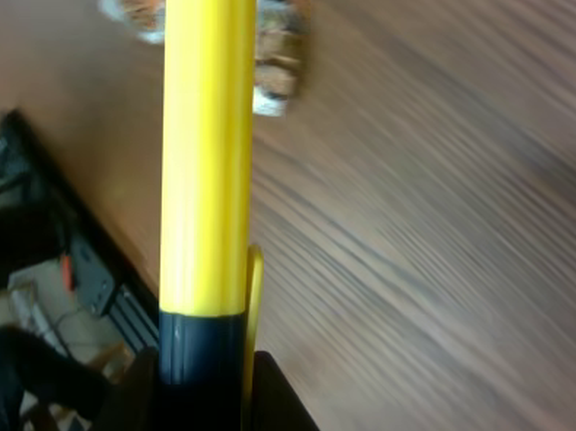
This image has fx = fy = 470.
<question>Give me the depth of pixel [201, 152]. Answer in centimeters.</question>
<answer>6.8 cm</answer>
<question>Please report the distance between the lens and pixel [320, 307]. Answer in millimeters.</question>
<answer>322 mm</answer>
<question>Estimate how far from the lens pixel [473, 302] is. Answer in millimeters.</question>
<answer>263 mm</answer>
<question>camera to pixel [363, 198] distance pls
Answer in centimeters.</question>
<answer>28.4 cm</answer>
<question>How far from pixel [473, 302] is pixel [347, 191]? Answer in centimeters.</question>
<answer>8.8 cm</answer>
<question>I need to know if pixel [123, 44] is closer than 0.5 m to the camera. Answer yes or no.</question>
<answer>yes</answer>
